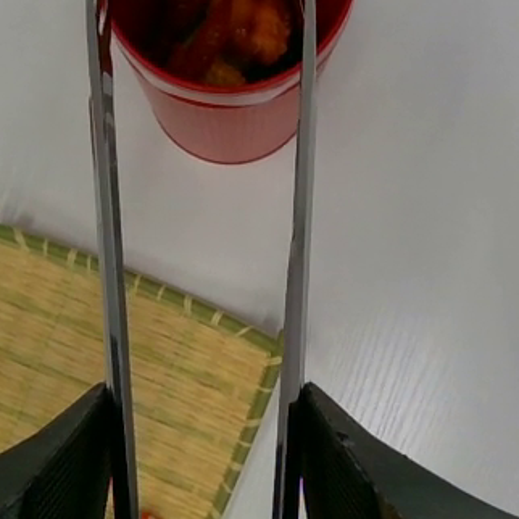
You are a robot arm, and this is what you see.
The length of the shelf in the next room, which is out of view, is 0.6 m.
Estimate the left/right move needed to align the gripper with the point @ [223, 115]. [millimeters] Right by 6mm.
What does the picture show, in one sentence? Two metal gripper fingers reach over a white surface holding a red container of reddish-orange contents and a woven tan mat with green edging.
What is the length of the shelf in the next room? The shelf in the next room is 0.6 m long.
How much approach distance remains between the fingertips and the point @ [223, 115]? [millimeters] 168mm.
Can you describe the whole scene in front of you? My two long metal fingers extend from black mounts at the bottom of the view, over a white surface. A red, round container with reddish-orange contents stands at the top, partly cut off by the edge of the photo. A tan woven mat with a green border lies at the lower left.
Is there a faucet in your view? No, none is visible.
